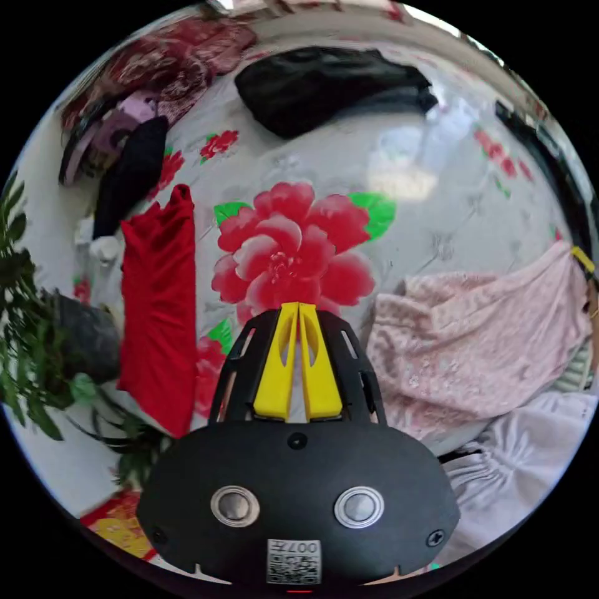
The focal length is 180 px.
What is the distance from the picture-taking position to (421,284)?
17.5cm

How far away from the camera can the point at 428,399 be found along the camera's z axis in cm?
16.9

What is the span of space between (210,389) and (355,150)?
39.9 centimetres

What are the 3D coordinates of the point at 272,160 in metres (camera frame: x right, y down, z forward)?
(-0.041, -0.209, 0.204)

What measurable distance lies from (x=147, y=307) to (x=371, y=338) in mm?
322

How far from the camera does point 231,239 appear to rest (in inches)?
8.32

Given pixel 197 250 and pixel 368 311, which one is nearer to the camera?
pixel 368 311

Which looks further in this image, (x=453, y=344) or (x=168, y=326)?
(x=168, y=326)

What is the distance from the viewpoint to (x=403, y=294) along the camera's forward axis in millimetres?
180

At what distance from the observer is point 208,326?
0.22 meters

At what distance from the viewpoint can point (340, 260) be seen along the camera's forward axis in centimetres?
19.1

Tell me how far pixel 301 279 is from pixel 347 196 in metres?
0.12

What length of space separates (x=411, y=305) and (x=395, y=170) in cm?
18.3

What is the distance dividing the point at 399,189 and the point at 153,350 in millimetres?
418

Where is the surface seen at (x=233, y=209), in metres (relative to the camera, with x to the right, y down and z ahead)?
(-0.092, -0.131, 0.211)

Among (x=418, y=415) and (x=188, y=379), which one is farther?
(x=188, y=379)

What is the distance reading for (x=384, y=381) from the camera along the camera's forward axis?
0.583 feet

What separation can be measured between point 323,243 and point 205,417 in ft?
0.98

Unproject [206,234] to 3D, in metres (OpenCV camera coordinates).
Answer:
(-0.134, -0.099, 0.218)

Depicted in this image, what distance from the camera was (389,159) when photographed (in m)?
0.18

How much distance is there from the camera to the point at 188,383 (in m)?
0.21
